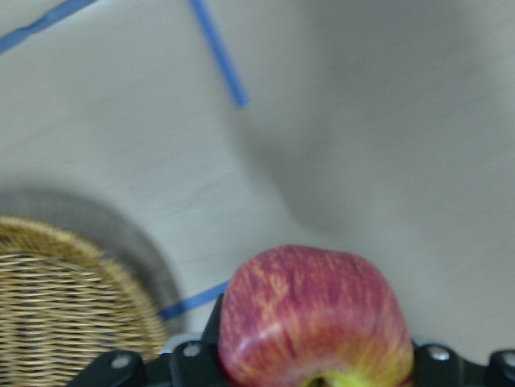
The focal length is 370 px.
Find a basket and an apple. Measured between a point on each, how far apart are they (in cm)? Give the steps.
Basket: at (72, 305), depth ≈ 28.3 cm
Apple: at (311, 318), depth ≈ 10.8 cm
Offset in the image plane ≈ 16.6 cm
Depth offset = 28.3 - 10.8 = 17.5 cm
Total distance = √(offset in the image plane² + depth offset²) = √(16.6² + 17.5²) = 24.1 cm
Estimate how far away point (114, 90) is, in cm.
26.7
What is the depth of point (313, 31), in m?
0.260
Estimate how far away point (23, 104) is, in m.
0.269
